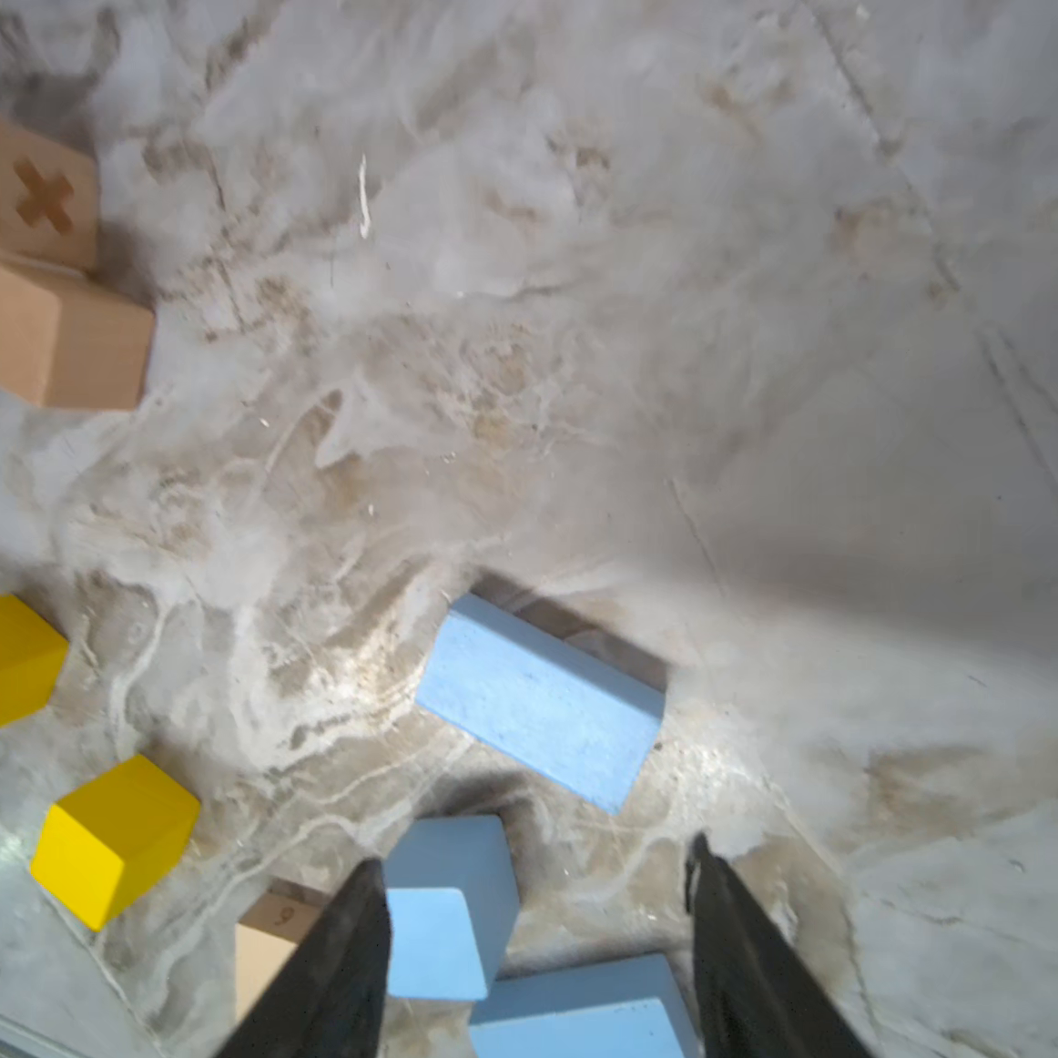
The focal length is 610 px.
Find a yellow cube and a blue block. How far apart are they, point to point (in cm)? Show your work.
Yellow cube: pixel (115, 832), depth ~ 18.6 cm
Blue block: pixel (546, 703), depth ~ 15.4 cm
Difference in the image plane ~ 13.9 cm
Depth difference = 18.6 - 15.4 = 3.2 cm
Total distance = sqrt(difference in the image plane**2 + depth difference**2) = sqrt(13.9**2 + 3.2**2) = 14.3 cm
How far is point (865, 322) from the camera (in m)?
0.137
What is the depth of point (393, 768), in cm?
18.7
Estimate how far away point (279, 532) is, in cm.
18.4
